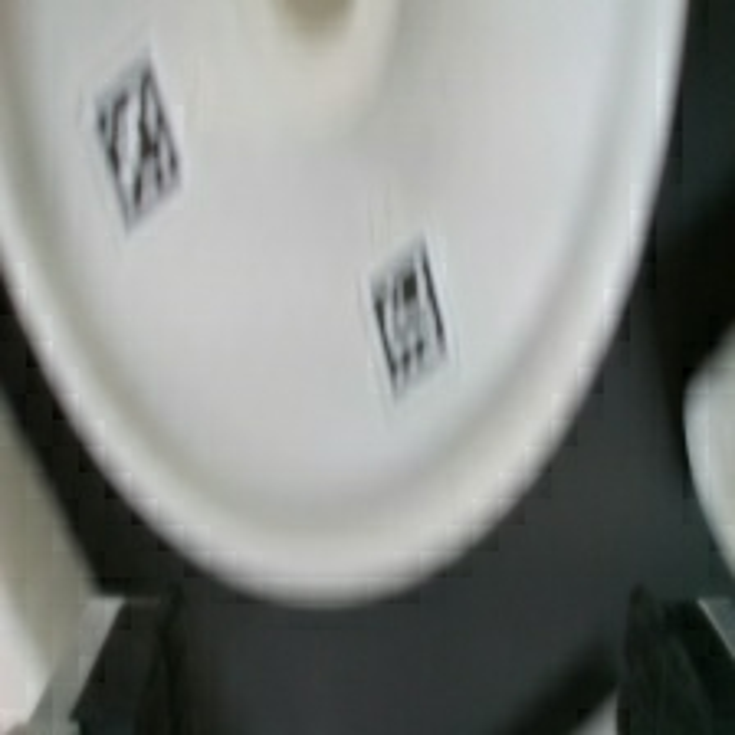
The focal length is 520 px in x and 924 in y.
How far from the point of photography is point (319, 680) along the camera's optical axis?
19.2 centimetres

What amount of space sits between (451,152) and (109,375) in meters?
0.115

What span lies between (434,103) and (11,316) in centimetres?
14.0

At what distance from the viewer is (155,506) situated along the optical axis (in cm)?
17.4

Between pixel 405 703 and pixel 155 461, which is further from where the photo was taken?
pixel 405 703

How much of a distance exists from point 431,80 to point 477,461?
7.2 centimetres

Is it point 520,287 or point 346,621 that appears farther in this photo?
point 346,621

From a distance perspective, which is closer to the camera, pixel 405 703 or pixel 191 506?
pixel 191 506

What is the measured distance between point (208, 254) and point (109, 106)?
3.6 cm

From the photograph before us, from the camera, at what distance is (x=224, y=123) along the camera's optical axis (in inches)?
6.18

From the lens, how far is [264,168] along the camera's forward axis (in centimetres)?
15.9

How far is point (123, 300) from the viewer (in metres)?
0.164

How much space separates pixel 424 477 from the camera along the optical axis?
175 mm

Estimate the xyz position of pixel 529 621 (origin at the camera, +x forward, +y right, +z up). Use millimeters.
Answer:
(192, 58, -54)

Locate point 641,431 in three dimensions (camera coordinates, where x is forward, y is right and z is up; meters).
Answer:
(0.182, 0.094, -0.014)

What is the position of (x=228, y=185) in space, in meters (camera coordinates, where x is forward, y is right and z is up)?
(0.160, -0.045, 0.031)

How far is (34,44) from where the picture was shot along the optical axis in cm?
15.1

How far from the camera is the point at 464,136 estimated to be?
0.159 metres

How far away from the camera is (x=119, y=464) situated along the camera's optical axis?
171 mm

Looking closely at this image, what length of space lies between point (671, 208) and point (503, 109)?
0.060 m
